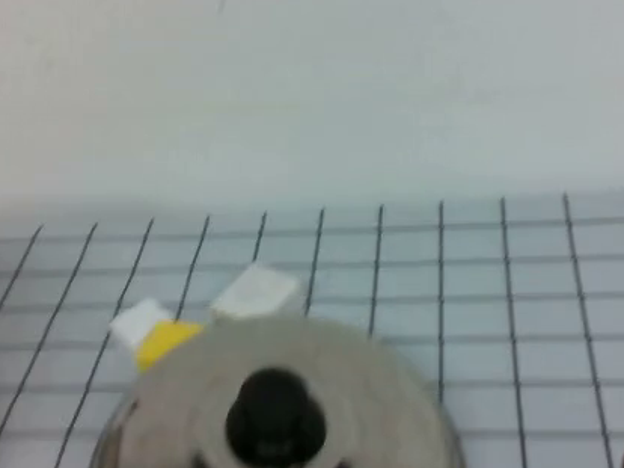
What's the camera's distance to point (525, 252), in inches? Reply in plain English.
From the lens, point (525, 252) is about 27.6 in away.
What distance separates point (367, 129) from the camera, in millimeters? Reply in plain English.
The range from the camera to point (367, 129) is 735 mm.
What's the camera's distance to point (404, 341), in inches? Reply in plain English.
The distance between the lens and point (404, 341) is 25.3 in.
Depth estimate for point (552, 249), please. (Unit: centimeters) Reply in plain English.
From where the picture was taken, point (552, 249) is about 70.2 cm away.
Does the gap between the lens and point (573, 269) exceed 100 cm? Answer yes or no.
no
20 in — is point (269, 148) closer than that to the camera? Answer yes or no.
no
